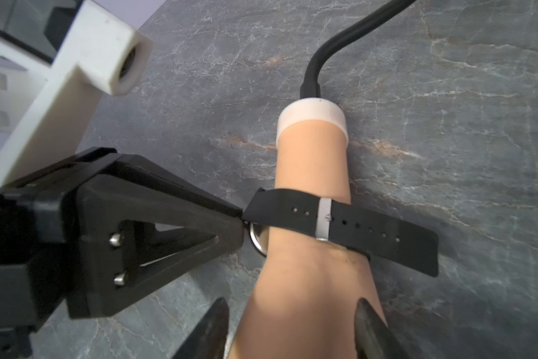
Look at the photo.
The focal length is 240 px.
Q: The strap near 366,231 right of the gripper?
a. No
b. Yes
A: b. Yes
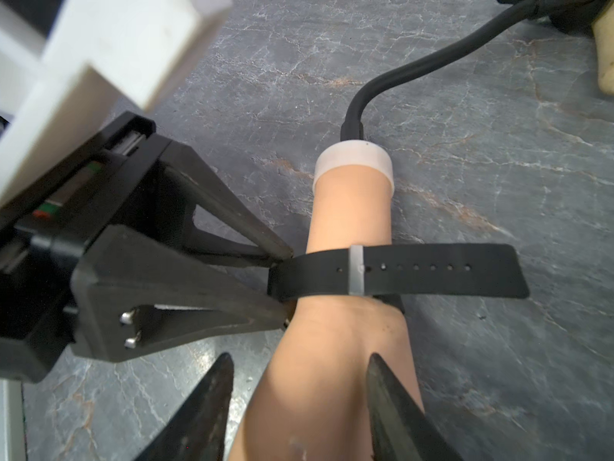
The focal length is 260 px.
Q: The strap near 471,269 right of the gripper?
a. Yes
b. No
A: a. Yes
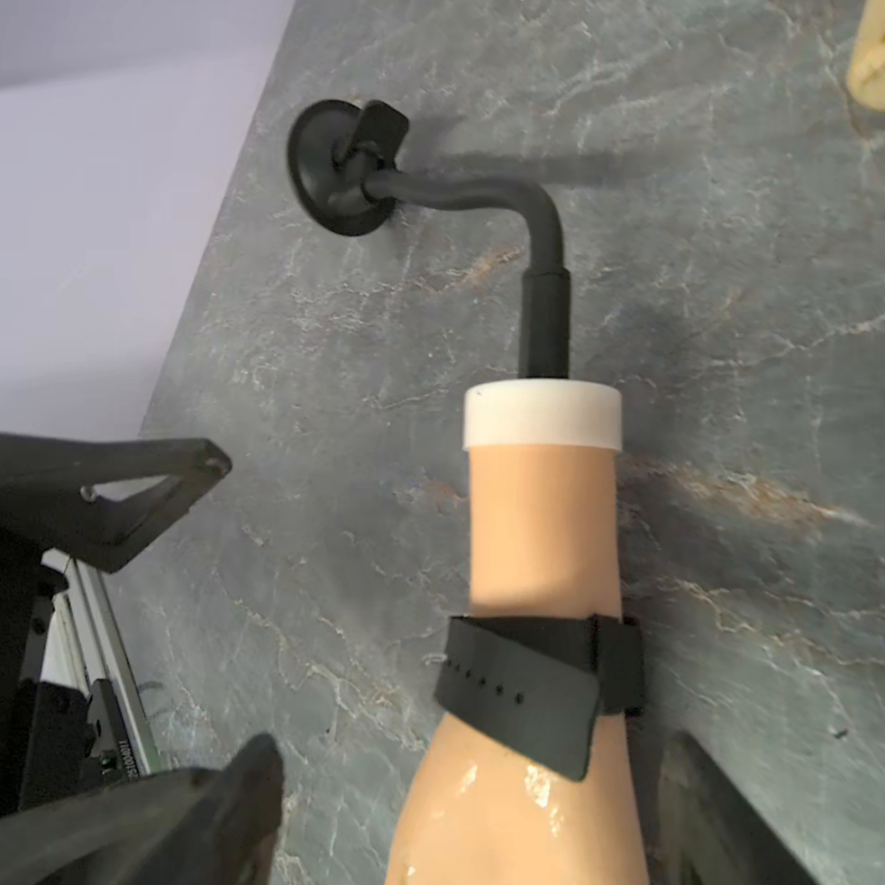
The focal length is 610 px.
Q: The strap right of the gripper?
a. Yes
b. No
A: a. Yes
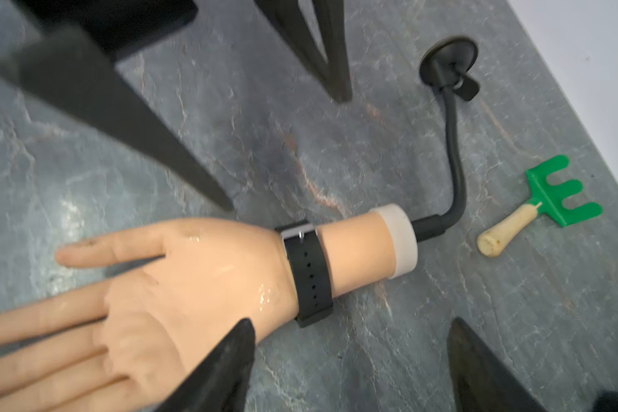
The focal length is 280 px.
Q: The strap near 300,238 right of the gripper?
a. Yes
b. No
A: b. No
